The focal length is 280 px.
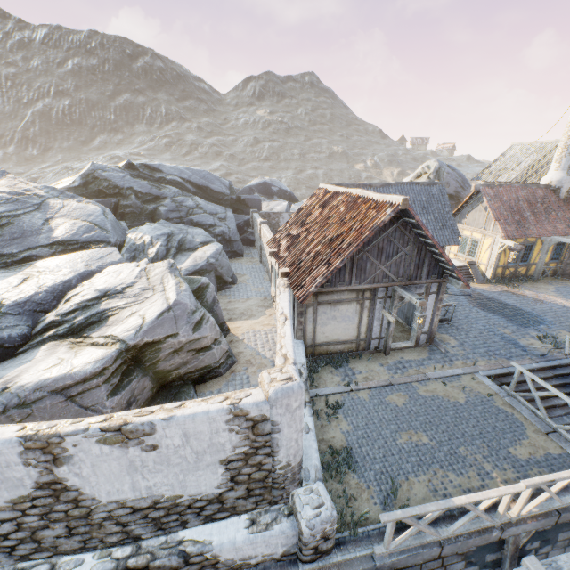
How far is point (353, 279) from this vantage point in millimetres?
9664

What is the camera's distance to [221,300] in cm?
1594

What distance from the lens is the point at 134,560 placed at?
467 cm

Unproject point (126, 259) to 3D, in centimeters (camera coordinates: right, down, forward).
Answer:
(-885, -141, 1587)

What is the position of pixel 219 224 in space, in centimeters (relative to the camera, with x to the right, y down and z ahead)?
(-525, -482, 2284)

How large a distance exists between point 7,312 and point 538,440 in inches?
623

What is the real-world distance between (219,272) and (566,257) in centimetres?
2244

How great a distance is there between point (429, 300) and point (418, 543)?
770 cm

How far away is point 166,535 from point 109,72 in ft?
354

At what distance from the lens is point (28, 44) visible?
247 ft

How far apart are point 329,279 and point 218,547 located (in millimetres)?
7098

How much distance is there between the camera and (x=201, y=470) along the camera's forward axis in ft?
17.6

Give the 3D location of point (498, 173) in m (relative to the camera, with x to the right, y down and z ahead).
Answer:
(18.07, -9.47, 24.14)

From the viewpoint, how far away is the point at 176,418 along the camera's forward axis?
483 centimetres

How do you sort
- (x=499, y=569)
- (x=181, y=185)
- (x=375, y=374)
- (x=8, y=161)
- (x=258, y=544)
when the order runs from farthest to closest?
(x=8, y=161) → (x=181, y=185) → (x=375, y=374) → (x=499, y=569) → (x=258, y=544)

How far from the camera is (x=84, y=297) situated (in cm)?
946

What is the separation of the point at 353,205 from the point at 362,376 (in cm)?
623

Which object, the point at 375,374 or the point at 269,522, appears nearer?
the point at 269,522

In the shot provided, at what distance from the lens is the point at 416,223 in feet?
28.5

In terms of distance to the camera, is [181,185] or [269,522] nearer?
[269,522]

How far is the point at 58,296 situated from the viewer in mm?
9938

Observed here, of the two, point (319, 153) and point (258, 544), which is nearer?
point (258, 544)

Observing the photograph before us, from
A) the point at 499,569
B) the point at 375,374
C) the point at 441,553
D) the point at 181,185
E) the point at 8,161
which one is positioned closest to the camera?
the point at 441,553
